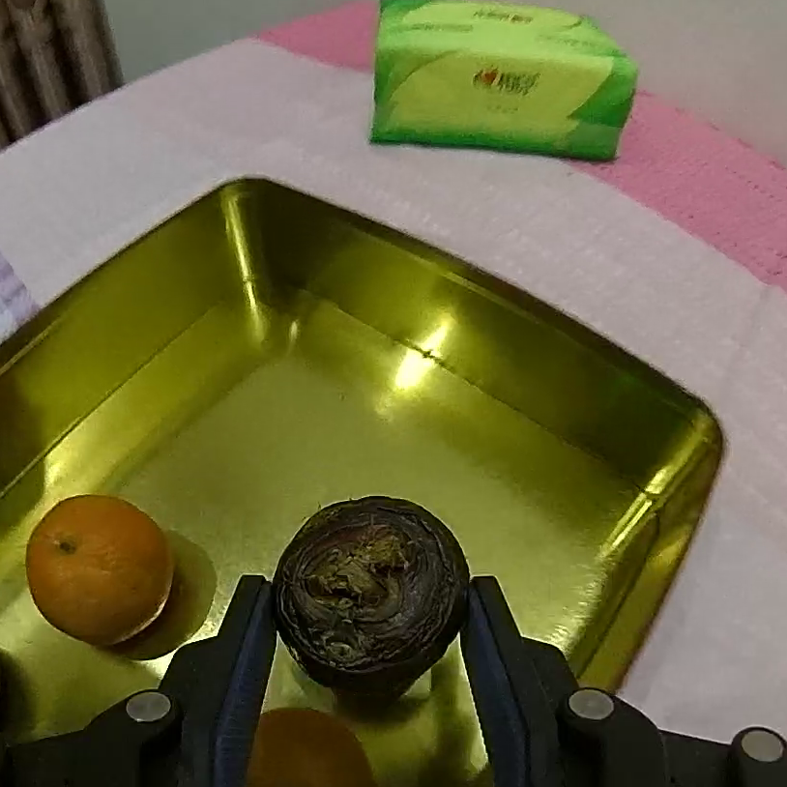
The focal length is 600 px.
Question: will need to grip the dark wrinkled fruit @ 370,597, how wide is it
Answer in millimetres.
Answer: 38 millimetres

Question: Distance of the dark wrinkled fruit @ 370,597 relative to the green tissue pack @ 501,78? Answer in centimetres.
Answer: 25.1 centimetres

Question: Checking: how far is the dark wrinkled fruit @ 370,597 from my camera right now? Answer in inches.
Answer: 4.3 inches

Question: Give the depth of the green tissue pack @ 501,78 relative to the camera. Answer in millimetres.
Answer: 242 millimetres

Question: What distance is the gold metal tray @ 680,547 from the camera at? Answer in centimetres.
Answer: 11.7 centimetres

